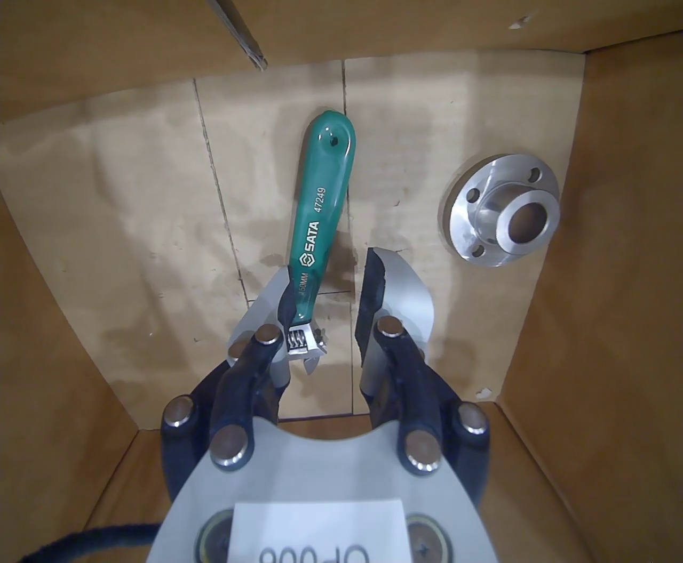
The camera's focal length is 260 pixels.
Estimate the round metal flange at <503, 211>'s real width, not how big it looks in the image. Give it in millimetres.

59 millimetres

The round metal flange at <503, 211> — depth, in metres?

0.105 metres

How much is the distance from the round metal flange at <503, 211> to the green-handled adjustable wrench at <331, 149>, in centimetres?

7.8 centimetres

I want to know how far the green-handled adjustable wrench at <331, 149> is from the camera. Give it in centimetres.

10.6 centimetres

